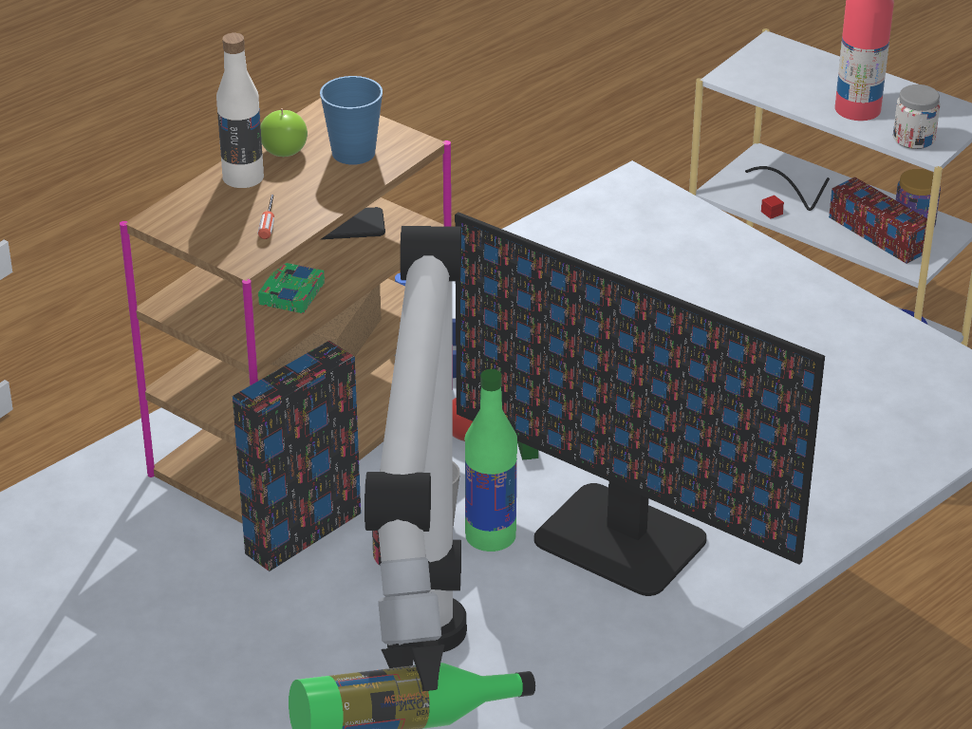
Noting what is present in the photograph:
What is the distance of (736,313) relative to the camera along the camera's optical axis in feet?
13.13

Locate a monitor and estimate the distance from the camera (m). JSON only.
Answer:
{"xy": [638, 407], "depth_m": 3.374}

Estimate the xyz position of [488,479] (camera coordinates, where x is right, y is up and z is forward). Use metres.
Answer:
(0.003, -0.167, 3.445)

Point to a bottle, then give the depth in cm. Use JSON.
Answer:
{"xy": [491, 472], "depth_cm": 343.6}

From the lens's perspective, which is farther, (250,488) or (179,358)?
(179,358)

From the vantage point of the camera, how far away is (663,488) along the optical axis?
3.43 m

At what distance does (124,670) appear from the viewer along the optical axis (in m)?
3.33

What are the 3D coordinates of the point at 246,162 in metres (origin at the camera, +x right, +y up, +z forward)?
(-0.345, 0.291, 3.431)

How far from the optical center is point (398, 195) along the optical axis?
5.77 metres

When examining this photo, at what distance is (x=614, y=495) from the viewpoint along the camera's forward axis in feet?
11.53

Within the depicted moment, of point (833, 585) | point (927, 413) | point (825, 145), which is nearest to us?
point (927, 413)

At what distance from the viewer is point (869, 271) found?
551.5 cm

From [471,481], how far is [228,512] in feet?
1.28

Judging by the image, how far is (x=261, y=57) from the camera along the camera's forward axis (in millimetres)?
6287

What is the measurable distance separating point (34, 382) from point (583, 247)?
1561 mm

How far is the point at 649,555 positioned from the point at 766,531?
0.738 feet

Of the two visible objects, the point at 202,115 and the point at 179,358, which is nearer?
the point at 179,358

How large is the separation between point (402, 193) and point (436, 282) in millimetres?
2763

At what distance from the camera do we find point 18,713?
10.717 feet
